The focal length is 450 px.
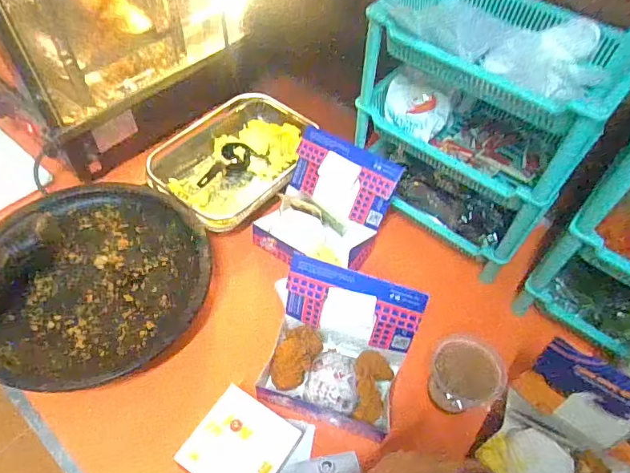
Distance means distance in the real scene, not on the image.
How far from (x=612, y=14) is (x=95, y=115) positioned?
76.6cm

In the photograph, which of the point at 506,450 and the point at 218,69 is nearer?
the point at 506,450

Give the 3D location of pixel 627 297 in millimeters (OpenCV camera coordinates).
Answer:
(412, 82, 603)

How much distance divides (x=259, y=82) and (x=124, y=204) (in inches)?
17.35

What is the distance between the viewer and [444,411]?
0.569m

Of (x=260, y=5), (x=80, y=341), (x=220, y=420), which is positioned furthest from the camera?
(x=260, y=5)

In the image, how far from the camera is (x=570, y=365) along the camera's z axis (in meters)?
0.546

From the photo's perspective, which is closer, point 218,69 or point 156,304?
point 156,304

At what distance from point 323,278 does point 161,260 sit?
27.7 cm

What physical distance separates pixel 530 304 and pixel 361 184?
0.325 m

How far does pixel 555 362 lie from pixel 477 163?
297 mm

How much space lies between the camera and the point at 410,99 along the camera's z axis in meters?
0.690

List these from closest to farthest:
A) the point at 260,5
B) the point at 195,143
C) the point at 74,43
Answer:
the point at 74,43, the point at 195,143, the point at 260,5

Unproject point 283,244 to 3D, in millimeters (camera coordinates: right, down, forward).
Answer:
(-52, 14, 724)

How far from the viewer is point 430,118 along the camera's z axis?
26.85 inches

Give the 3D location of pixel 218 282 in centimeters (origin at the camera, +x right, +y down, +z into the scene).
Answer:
(-15.4, 7.4, 70.8)

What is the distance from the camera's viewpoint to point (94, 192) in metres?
0.770

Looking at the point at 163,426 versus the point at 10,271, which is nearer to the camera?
the point at 163,426

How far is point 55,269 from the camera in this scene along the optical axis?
0.669 m

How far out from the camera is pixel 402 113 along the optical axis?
69.7 cm

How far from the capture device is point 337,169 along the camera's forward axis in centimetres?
72.3

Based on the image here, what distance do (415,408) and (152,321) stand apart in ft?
1.253

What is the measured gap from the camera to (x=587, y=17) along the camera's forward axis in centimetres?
61.8
